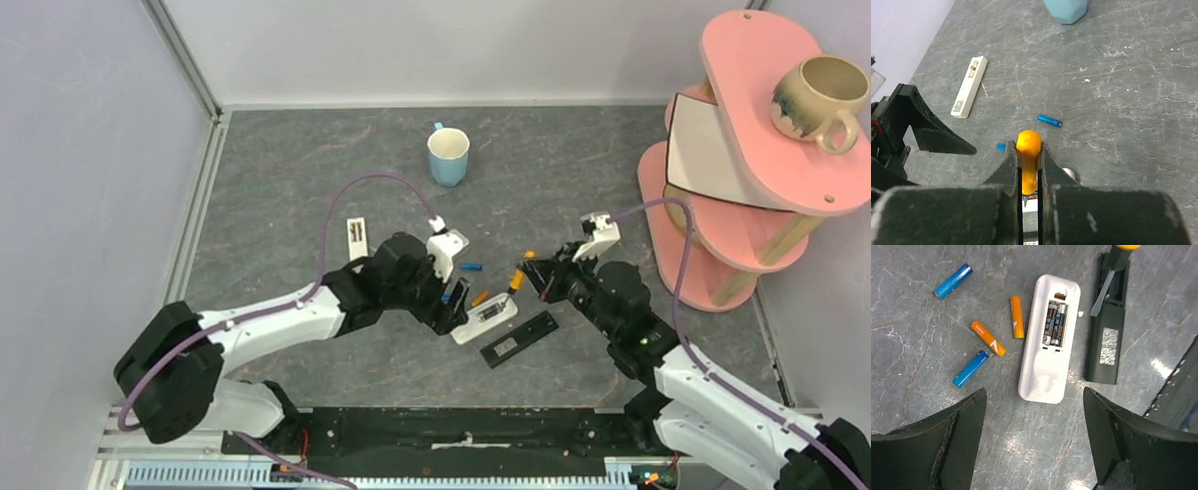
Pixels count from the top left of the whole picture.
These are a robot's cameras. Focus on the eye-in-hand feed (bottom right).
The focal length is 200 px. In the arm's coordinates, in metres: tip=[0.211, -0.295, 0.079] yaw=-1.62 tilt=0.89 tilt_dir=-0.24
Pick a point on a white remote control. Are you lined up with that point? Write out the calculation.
White remote control: at (1044, 358)
Spot straight below the gripper: (1022, 387)
Error right in the image ≈ 0.023 m
Error up in the image ≈ 0.029 m
Image right, in the arm's axes = (cos(yaw), sin(yaw)) = (cos(-1.62), sin(-1.62)) = (-0.049, -0.999)
Image up, in the arm's axes = (-sin(yaw), cos(yaw)) = (0.999, -0.049)
Move = error right × image right + error up × image up = 0.023 × (-0.049, -0.999) + 0.029 × (0.999, -0.049) = (0.028, -0.024) m
Target = tip + move = (0.211, -0.295) + (0.028, -0.024) = (0.239, -0.319) m
Length of the move = √(0.028² + (-0.024)²) = 0.037 m
Lined up (within 0.02 m)? 0.037 ≥ 0.02, so no
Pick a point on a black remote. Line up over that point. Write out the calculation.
Black remote: at (1109, 341)
Spot straight below the gripper: (1022, 387)
Error right in the image ≈ 0.099 m
Error up in the image ≈ 0.049 m
Image right, in the arm's axes = (cos(yaw), sin(yaw)) = (cos(-1.62), sin(-1.62)) = (-0.049, -0.999)
Image up, in the arm's axes = (-sin(yaw), cos(yaw)) = (0.999, -0.049)
Move = error right × image right + error up × image up = 0.099 × (-0.049, -0.999) + 0.049 × (0.999, -0.049) = (0.044, -0.101) m
Target = tip + move = (0.211, -0.295) + (0.044, -0.101) = (0.255, -0.396) m
Length of the move = √(0.044² + (-0.101)²) = 0.110 m
Lined up before moving (within 0.02 m)? 0.110 ≥ 0.02, so no
